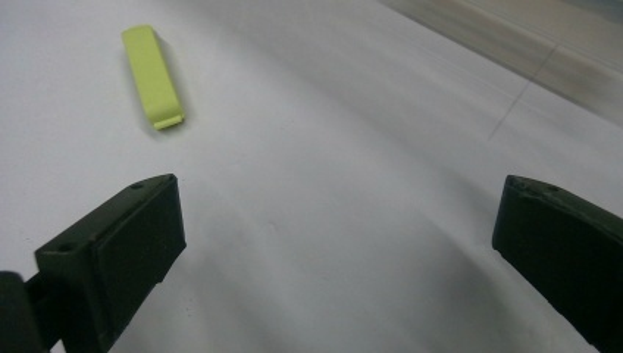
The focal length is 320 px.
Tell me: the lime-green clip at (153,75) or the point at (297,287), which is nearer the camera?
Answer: point at (297,287)
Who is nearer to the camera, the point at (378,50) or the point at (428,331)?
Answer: point at (428,331)
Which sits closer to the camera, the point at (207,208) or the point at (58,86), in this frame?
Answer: point at (207,208)
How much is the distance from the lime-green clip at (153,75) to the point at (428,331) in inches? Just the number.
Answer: 5.3
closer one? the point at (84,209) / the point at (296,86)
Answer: point at (84,209)
